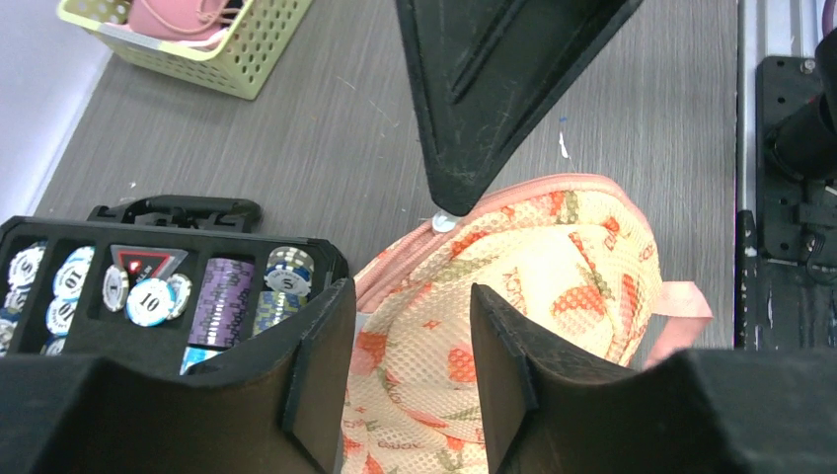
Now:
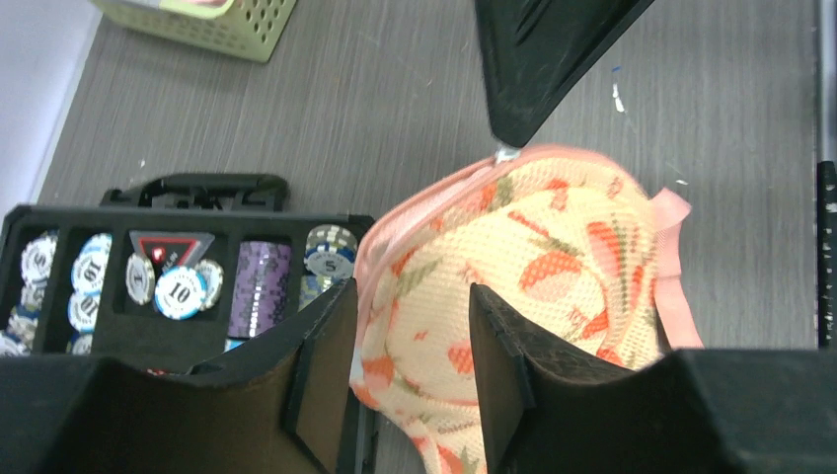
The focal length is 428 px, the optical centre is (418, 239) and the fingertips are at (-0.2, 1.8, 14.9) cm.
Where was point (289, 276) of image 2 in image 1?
[250, 291]
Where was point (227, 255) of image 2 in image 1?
[196, 269]
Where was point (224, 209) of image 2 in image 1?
[199, 229]
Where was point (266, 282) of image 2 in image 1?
[227, 295]
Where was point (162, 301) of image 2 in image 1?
[132, 309]
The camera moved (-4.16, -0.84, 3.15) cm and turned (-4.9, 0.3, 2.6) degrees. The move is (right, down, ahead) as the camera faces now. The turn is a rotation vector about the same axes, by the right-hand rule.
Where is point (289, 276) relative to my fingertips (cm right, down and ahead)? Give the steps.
Match in image 1: (250, 291)
Lens distortion: small
Corrected for the turn = (250, 291) rotated by (4.9, -0.3, -2.6) degrees = (250, 262)
Parallax in x = 250 − 289 = -39 px
Pixels from centre = 250 − 418 = -168 px
Depth = (focal length × move right − pixels from centre × move ahead) ÷ parallax = (428 × (-4.16) − (-168) × 3.15) ÷ (-39) = (-1780.48 − (-529.2)) ÷ (-39) = -1251.28 ÷ (-39) = 32.1 cm
Right of the camera = (x − centre x) × depth ÷ focal length = (289 − 418) × 32.1 ÷ 428 = -9.7 cm
Down from the camera = (y − centre y) × depth ÷ focal length = (276 − 239) × 32.1 ÷ 428 = 2.8 cm
From the fingertips = (right, down, depth) − fingertips = (-9.7, 2.8, 32.1) − (-0.2, 1.8, 14.9) = (-9.5, 1.0, 17.2) cm
Between the fingers? no
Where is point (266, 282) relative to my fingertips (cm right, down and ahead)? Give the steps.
Match in image 1: (227, 295)
Lens distortion: small
Corrected for the turn = (227, 295) rotated by (4.9, -0.3, -2.6) degrees = (228, 267)
Parallax in x = 228 − 266 = -38 px
Pixels from centre = 228 − 418 = -190 px
Depth = (focal length × move right − pixels from centre × move ahead) ÷ parallax = (428 × (-4.16) − (-190) × 3.15) ÷ (-38) = (-1780.48 − (-598.5)) ÷ (-38) = -1181.98 ÷ (-38) = 31.1 cm
Right of the camera = (x − centre x) × depth ÷ focal length = (266 − 418) × 31.1 ÷ 428 = -11.0 cm
Down from the camera = (y − centre y) × depth ÷ focal length = (282 − 239) × 31.1 ÷ 428 = 3.1 cm
From the fingertips = (right, down, depth) − fingertips = (-11.0, 3.1, 31.1) − (-0.2, 1.8, 14.9) = (-10.8, 1.3, 16.2) cm
Between the fingers? no
